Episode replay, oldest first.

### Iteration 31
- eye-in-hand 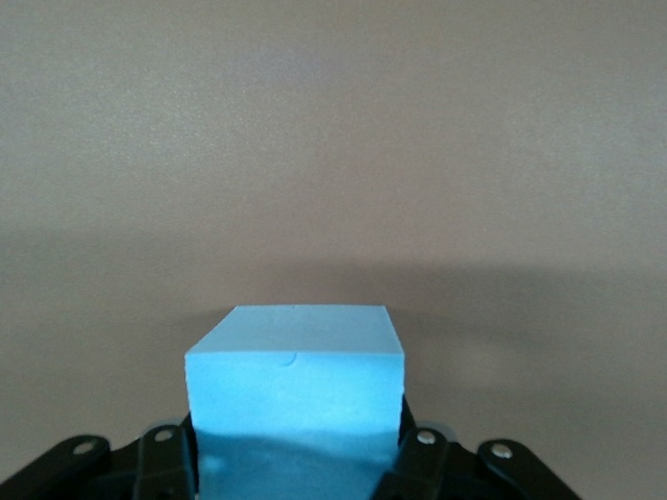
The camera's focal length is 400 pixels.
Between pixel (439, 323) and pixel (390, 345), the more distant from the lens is pixel (439, 323).
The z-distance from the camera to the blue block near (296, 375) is 11.1 centimeters.
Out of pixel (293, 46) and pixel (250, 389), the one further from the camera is pixel (293, 46).

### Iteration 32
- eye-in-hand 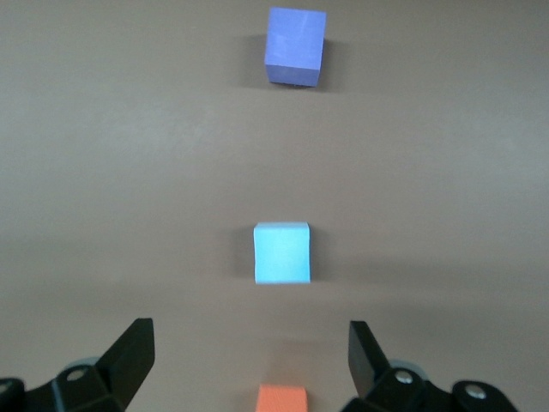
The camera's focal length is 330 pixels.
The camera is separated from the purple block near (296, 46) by 35.0 centimeters.
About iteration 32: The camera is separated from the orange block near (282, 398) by 41.3 centimeters.
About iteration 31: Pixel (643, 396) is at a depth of 17.0 centimeters.
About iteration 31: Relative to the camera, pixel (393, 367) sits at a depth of 11.1 centimeters.
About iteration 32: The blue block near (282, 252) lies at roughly 36.2 centimeters from the camera.
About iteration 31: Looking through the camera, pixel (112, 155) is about 15.9 centimeters away.
